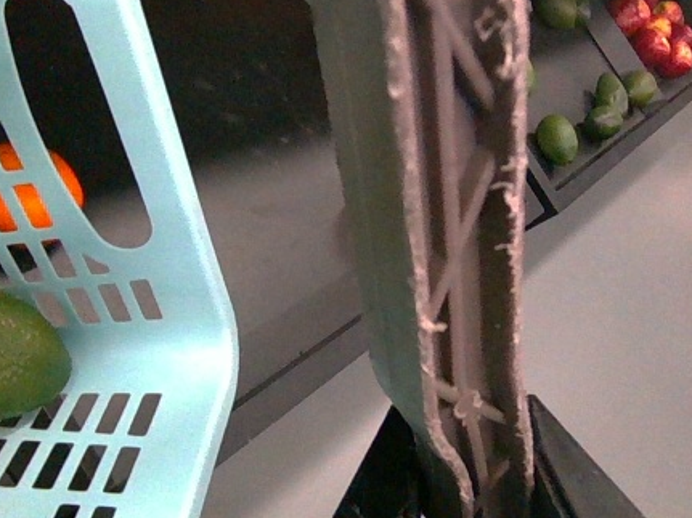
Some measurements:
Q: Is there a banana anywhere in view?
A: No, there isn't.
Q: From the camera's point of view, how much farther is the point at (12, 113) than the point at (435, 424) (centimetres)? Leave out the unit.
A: 16.9
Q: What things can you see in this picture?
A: There is a plastic basket, green fruits, red fruits, something orange seen through the basket, dark trays and a ribbed gripper part.
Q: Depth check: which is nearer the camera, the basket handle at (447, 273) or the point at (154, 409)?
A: basket handle at (447, 273)
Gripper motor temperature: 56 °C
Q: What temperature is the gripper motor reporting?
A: 56 °C
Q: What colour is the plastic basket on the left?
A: The basket is a pale light blue.
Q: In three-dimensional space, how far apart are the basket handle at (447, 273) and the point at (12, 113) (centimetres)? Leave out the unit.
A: 22.2
